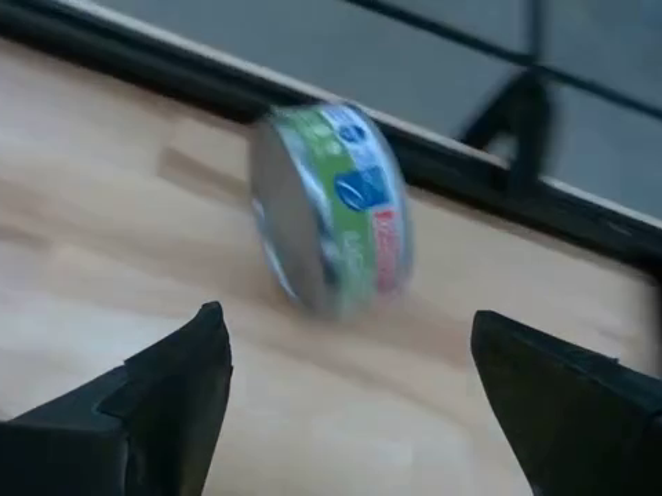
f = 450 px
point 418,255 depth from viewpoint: 240 mm
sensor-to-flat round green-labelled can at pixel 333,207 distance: 147 mm
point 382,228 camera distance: 153 mm
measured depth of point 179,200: 218 mm
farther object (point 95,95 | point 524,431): Point 95,95
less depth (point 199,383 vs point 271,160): Point 199,383
